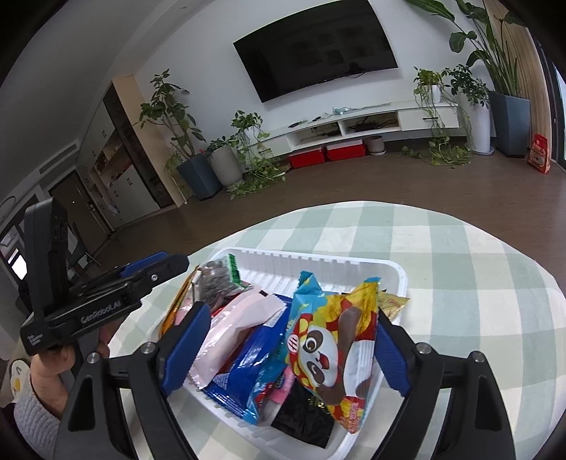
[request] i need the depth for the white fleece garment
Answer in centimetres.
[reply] can't see any white fleece garment
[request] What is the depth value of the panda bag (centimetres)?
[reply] 9.2
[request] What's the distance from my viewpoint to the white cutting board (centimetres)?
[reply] white cutting board not found
